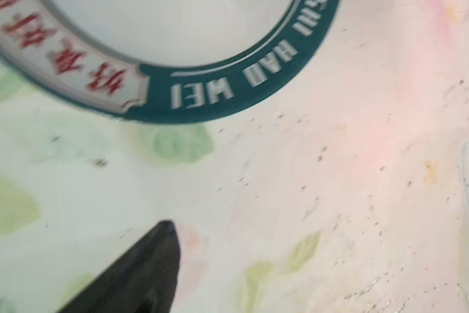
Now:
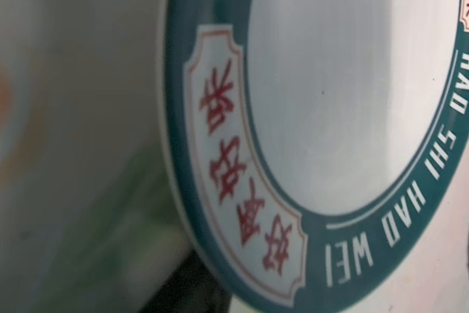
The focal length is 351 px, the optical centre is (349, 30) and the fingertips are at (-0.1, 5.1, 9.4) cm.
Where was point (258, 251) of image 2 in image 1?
[81, 80]
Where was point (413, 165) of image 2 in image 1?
[280, 29]
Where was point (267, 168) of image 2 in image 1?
[85, 33]
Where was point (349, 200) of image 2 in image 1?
[200, 56]
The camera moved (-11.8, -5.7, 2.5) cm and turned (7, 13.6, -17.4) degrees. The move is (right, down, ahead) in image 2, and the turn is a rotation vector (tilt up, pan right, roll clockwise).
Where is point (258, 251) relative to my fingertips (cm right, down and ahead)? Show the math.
In image 1: (81, 80)
Lens distortion: small
Corrected for the turn = (81, 80) rotated by (-7, -13.6, 17.4) degrees = (-99, 22)
Disparity in x = -99 - 258 = -357 px
Pixels from centre = -99 - 349 = -448 px
Depth = (focal length * move right - pixels from centre * move ahead) / disparity = (351 * (-11.8) - (-448) * 2.5) / (-357) = (-4141.8 - (-1120)) / (-357) = -3021.8 / (-357) = 8.5 cm
Right of the camera: about -2.2 cm
Down from the camera: about 4.9 cm
Offset = (right, down, depth) - fingertips = (-2.2, 4.9, 8.5) - (-0.1, 5.1, 9.4) = (-2.1, -0.2, -0.9) cm
Between the fingers? maybe
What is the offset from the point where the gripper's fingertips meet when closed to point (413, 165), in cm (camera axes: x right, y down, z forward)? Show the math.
In image 1: (280, 29)
Lens distortion: small
Corrected for the turn = (280, 29) rotated by (-7, -13.6, 17.4) degrees = (185, 37)
Disparity in x = 185 - 413 = -228 px
Pixels from centre = 185 - 349 = -164 px
Depth = (focal length * move right - pixels from centre * move ahead) / disparity = (351 * (-11.8) - (-164) * 2.5) / (-228) = (-4141.8 - (-410)) / (-228) = -3731.8 / (-228) = 16.4 cm
Right of the camera: about 3.0 cm
Down from the camera: about 5.8 cm
Offset = (right, down, depth) - fingertips = (3.0, 5.8, 16.4) - (-0.1, 5.1, 9.4) = (3.1, 0.7, 7.0) cm
Between the fingers? no
